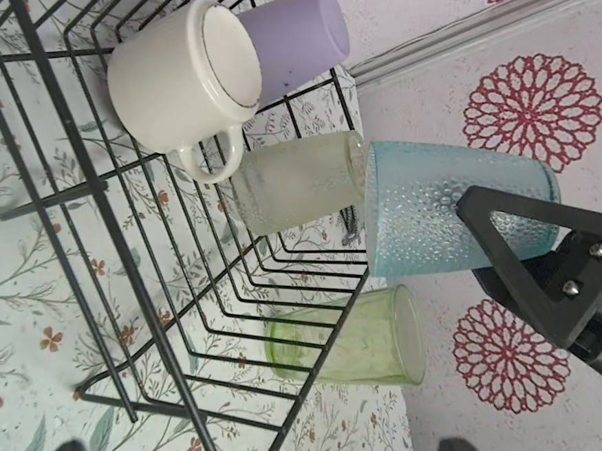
[request] Can you see whether the white mug seen at (181, 72) or the green tumbler seen at (379, 353) is farther from the camera?
[reply] The green tumbler
[request] I need the width of the white mug seen at (181, 72). I need it in cm.
[reply] 10.4 cm
[request] Report the point-to-point distance between the lilac tumbler seen at (296, 29) and the white mug seen at (181, 72). I need it in cm.
[reply] 11.5 cm
[request] How far back from the lens is the lilac tumbler seen at (296, 29)? I need it in cm.
[reply] 36.4 cm
